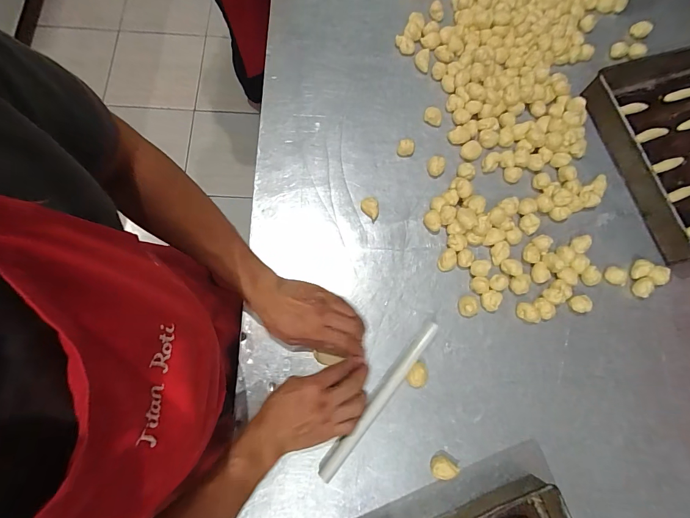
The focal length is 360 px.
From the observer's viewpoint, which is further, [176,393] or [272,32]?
[272,32]

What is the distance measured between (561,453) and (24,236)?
66.4cm

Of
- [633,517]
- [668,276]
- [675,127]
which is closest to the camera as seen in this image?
[633,517]

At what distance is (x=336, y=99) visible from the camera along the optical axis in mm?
666

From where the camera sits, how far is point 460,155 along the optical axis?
0.641m

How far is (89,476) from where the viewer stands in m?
0.212

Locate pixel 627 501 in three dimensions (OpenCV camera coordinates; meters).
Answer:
(0.403, 0.347, 0.520)

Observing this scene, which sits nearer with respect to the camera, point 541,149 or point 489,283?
point 489,283

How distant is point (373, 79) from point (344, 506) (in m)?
0.701

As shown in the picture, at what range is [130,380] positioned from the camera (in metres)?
0.263

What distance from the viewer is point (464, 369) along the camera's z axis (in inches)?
22.15

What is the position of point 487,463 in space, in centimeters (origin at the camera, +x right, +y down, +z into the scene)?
(20.6, 29.5, 52.6)

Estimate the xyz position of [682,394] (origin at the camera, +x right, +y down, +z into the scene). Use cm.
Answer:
(51.7, 20.7, 55.8)

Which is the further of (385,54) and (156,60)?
(156,60)

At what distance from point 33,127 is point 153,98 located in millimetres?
2037

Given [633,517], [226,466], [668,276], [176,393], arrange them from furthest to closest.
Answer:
1. [668,276]
2. [633,517]
3. [226,466]
4. [176,393]

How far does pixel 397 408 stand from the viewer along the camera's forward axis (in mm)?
545

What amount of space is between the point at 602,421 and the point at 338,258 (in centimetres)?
47.1

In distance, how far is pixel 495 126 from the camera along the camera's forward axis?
2.143 ft

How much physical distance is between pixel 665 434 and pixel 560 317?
219mm

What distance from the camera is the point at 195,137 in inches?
64.80

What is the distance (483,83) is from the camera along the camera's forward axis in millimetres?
653

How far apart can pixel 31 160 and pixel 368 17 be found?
2.301 ft
